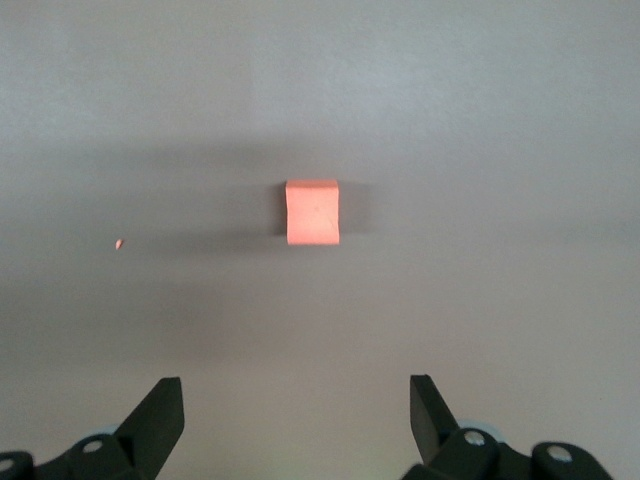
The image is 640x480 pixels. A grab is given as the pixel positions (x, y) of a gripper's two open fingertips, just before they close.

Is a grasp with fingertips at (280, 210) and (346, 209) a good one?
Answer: Yes

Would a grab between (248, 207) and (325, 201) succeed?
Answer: No

